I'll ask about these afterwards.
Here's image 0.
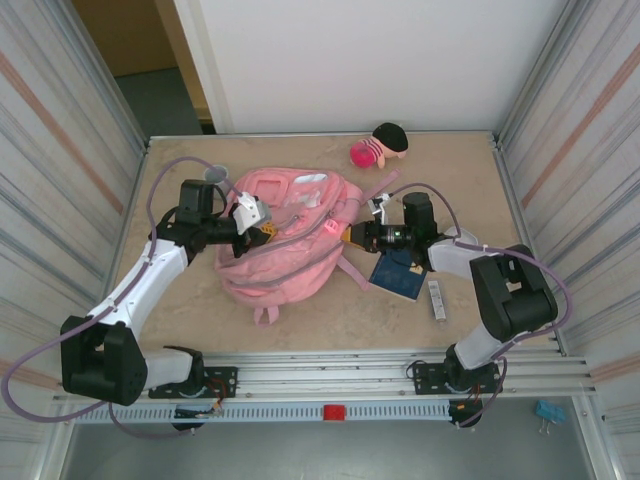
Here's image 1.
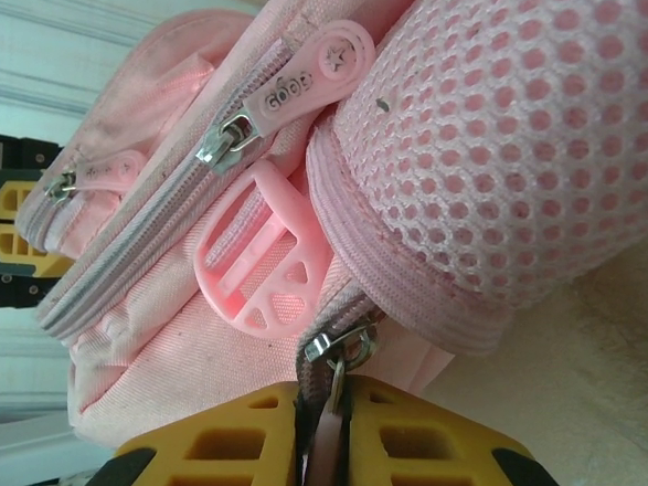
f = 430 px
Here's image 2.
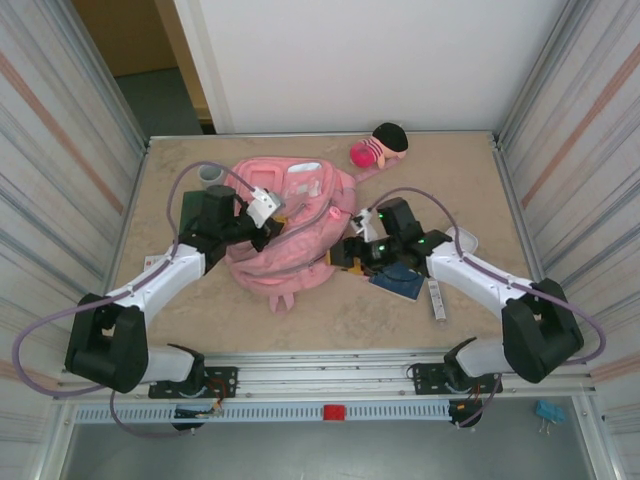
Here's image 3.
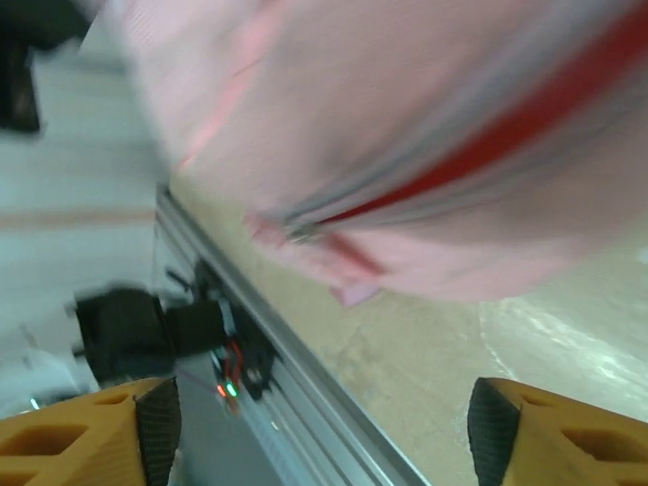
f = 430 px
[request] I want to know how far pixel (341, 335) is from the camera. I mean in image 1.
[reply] 8 centimeters
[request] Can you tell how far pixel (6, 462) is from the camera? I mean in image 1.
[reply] 43 centimeters
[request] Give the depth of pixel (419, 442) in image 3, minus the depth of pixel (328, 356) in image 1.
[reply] 18 centimeters
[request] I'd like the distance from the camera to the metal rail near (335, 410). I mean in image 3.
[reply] 34 centimeters
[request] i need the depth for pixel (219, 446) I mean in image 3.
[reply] 58 centimeters
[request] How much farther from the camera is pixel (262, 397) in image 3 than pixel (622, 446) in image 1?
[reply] 29 centimeters
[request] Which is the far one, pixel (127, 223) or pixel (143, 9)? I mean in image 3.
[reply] pixel (127, 223)
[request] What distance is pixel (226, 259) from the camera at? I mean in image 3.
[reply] 49 centimeters
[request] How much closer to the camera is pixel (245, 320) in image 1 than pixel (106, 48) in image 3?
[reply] 49 centimeters
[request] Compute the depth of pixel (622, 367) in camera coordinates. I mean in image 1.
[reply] 16 centimeters
